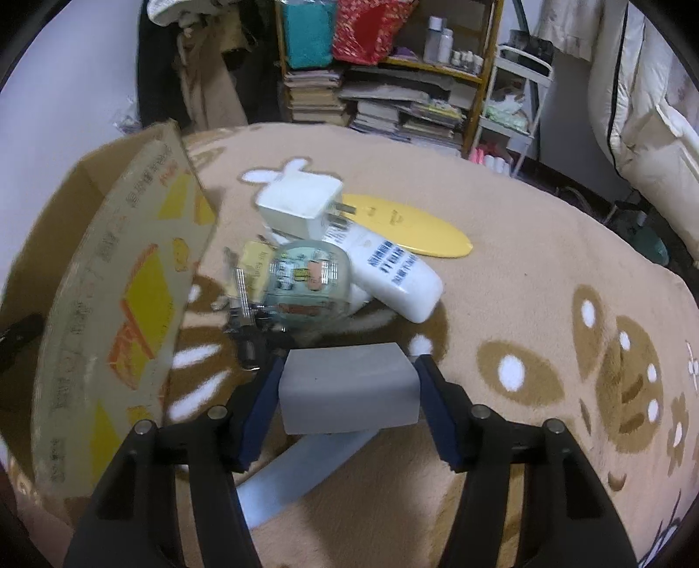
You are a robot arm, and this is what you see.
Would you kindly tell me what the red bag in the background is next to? A teal or blue item
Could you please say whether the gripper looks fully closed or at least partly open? At least partly open
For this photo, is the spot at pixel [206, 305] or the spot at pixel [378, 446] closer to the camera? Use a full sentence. Of the spot at pixel [206, 305] and the spot at pixel [378, 446], the shallower in depth is the spot at pixel [378, 446].
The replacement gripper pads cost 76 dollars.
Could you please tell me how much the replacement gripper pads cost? 76 dollars
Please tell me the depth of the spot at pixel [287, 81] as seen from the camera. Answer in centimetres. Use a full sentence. Measured from the camera, the spot at pixel [287, 81] is 71.3 centimetres away.
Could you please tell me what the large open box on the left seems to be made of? The box on the left seems to be made of cardboard.
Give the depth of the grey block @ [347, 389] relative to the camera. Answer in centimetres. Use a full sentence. The depth of the grey block @ [347, 389] is 10.5 centimetres.
